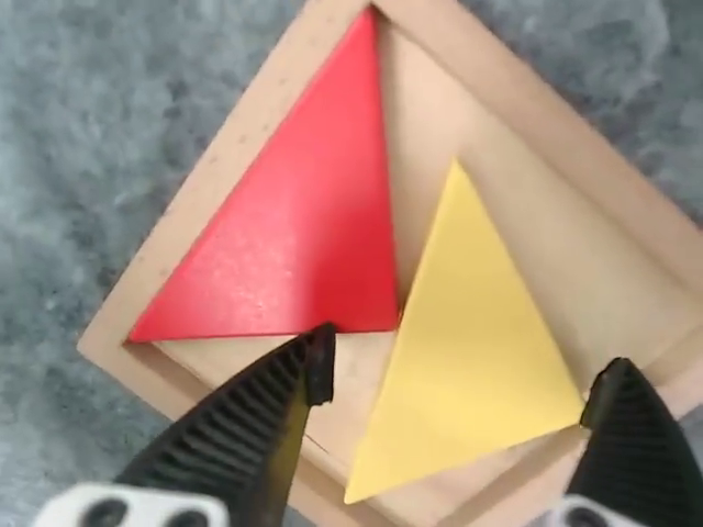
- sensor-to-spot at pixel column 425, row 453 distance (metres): 0.140
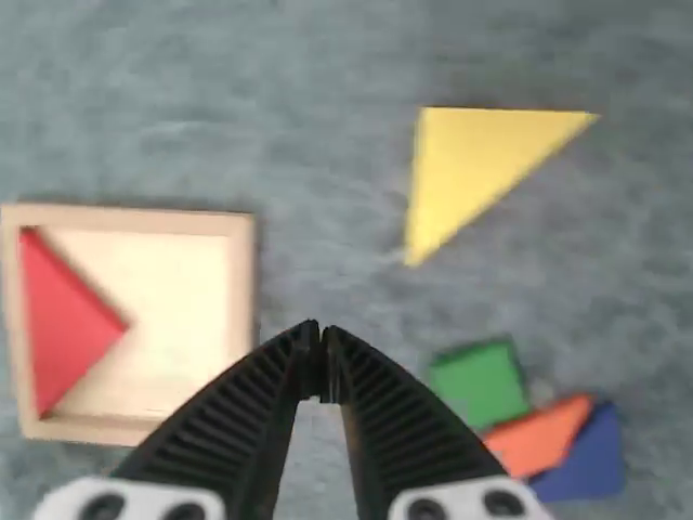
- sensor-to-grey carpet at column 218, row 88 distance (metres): 0.224
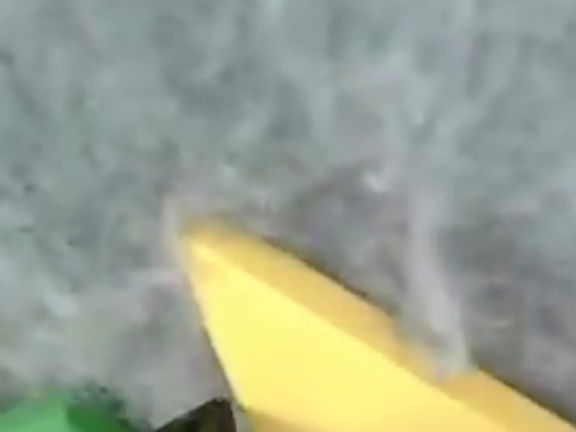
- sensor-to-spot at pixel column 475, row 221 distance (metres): 0.111
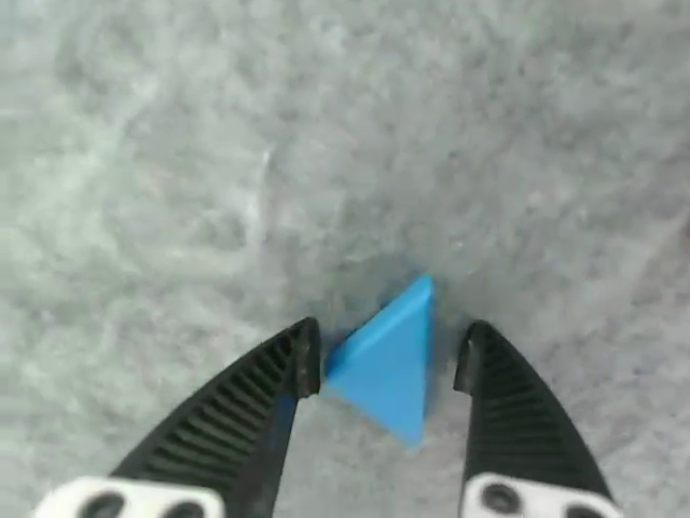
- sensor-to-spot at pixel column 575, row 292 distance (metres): 0.114
